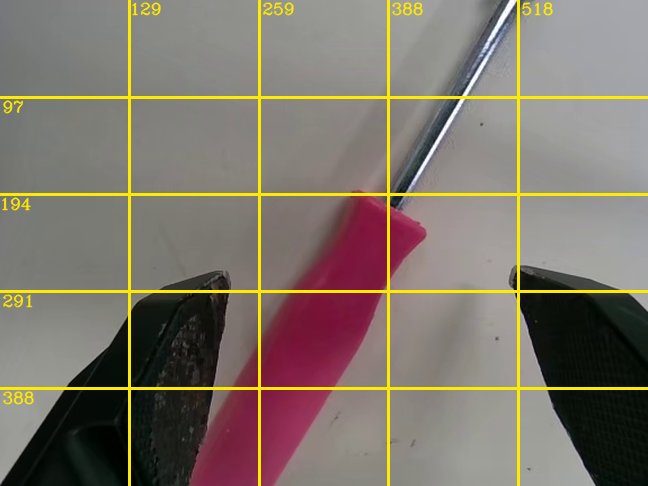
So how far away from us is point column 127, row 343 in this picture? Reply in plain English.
Looking through the camera, point column 127, row 343 is about 0.065 m away.
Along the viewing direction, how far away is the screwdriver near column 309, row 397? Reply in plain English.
Looking through the camera, the screwdriver near column 309, row 397 is about 0.115 m away.
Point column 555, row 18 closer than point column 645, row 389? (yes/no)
no
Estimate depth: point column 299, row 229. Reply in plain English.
In this image, the depth of point column 299, row 229 is roughly 0.109 m.
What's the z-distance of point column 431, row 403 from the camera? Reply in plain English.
Point column 431, row 403 appears at a camera distance of 0.121 m.
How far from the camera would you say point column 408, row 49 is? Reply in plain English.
Measured from the camera, point column 408, row 49 is 0.101 m away.
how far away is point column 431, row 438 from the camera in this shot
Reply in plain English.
The depth at point column 431, row 438 is 0.123 m.
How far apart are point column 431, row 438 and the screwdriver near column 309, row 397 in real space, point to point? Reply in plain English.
Between point column 431, row 438 and the screwdriver near column 309, row 397, the distance is 0.037 m.
